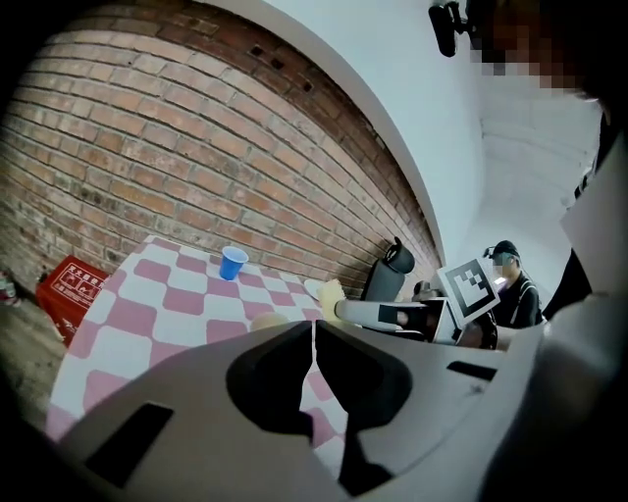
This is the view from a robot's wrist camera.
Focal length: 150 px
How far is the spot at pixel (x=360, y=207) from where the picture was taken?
Estimated at 26.2 in.
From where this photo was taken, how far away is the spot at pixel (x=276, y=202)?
Roughly 19.0 in.
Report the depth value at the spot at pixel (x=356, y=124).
About 18.4 in from the camera.
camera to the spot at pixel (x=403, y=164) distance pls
Looks like 22.1 in.
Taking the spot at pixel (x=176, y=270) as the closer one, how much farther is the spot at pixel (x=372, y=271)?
16.8 in more distance.
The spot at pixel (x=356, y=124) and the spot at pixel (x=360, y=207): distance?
~14.1 in
